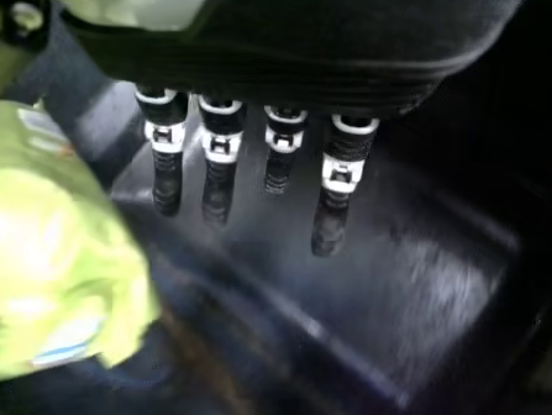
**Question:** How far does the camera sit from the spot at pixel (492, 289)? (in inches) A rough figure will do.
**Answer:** 11 inches.

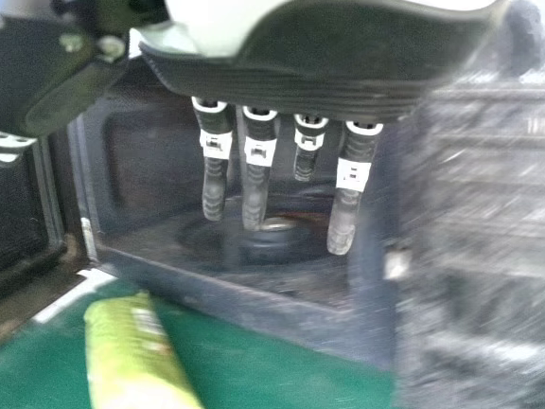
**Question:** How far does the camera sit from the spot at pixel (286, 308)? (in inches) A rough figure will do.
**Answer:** 9 inches.

